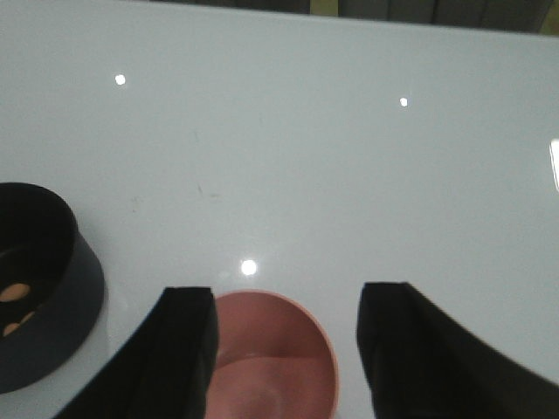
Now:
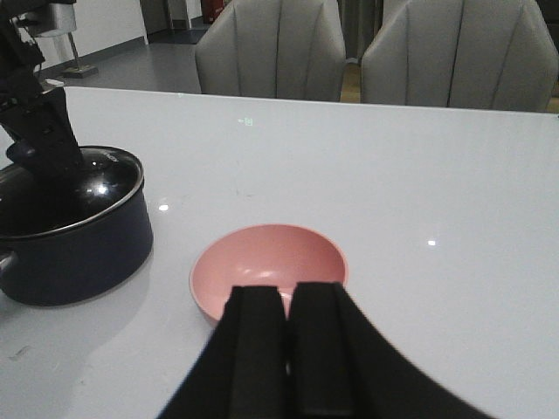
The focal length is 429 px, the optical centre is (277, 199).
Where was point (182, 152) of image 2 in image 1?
[127, 116]
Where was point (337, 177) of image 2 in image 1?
[317, 158]
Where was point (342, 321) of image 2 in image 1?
on the gripper
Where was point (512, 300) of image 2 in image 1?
hidden
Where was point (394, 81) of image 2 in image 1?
out of view
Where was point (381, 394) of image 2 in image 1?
on the gripper
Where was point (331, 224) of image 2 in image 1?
[312, 240]
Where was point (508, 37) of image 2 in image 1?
out of view
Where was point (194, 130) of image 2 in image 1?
[138, 75]
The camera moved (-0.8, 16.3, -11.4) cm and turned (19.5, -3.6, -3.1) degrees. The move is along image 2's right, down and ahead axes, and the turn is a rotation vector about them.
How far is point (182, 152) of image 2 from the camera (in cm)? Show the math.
Same point in image 1: (127, 116)
Lens distortion: small
Corrected for the turn = (127, 116) rotated by (-19.5, 3.6, 3.1) degrees = (159, 257)
Parallax in y = 257 - 152 = 105 px
Pixels from centre = 257 - 199 = 58 px
Depth = (focal length * move down - pixels from centre * move ahead) / parallax = (429 * 16.3 - 58 * (-11.4)) / 105 = (6992.7 - (-661.2)) / 105 = 7653.9 / 105 = 72.9 cm
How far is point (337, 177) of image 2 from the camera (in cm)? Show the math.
Same point in image 1: (317, 158)
Lens distortion: small
Corrected for the turn = (317, 158) rotated by (-19.5, 3.6, 3.1) degrees = (344, 310)
Parallax in y = 310 - 177 = 133 px
Pixels from centre = 310 - 199 = 111 px
Depth = (focal length * move down - pixels from centre * move ahead) / parallax = (429 * 16.3 - 111 * (-11.4)) / 133 = (6992.7 - (-1265.4)) / 133 = 8258.1 / 133 = 62.1 cm
